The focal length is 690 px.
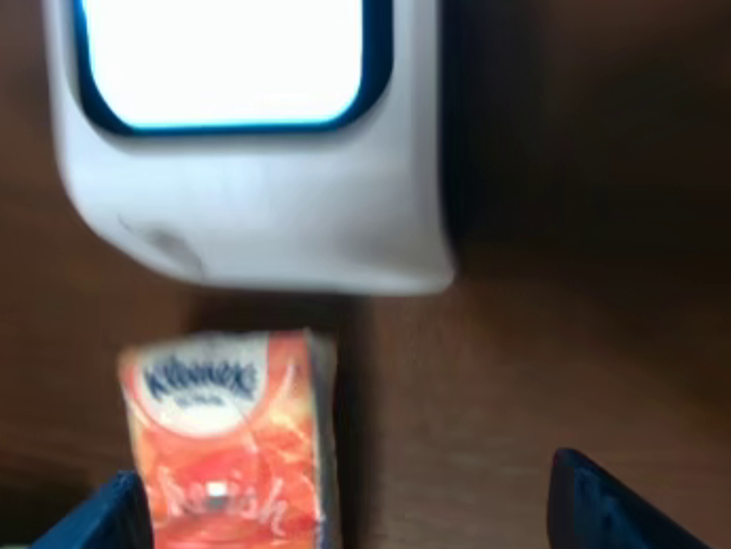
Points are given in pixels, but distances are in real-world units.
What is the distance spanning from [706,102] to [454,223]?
0.234 feet

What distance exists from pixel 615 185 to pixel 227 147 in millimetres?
103

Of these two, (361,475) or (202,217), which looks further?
(361,475)

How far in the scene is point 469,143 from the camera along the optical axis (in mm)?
195

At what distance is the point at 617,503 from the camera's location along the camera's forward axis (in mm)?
77

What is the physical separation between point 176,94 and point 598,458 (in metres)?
0.133

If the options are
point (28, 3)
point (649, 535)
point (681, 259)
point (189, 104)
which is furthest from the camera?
point (28, 3)

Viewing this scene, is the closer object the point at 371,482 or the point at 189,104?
the point at 189,104

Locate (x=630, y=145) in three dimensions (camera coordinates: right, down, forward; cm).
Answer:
(7.0, -3.4, 18.4)

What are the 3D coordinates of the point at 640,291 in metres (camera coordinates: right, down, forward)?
(0.070, 0.004, 0.178)

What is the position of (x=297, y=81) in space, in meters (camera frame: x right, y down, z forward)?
(-0.014, -0.039, 0.138)

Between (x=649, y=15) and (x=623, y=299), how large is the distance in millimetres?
78

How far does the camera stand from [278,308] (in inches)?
7.95

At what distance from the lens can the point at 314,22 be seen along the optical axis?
0.135m

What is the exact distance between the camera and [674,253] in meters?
0.178

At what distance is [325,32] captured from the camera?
0.135 meters

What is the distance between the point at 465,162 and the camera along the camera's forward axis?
195 mm

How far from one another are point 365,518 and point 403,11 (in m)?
0.129

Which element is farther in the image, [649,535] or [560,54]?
[560,54]

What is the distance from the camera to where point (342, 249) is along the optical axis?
15.9 centimetres

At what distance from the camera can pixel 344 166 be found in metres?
0.138

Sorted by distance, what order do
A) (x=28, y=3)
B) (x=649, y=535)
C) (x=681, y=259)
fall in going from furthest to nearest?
(x=28, y=3)
(x=681, y=259)
(x=649, y=535)
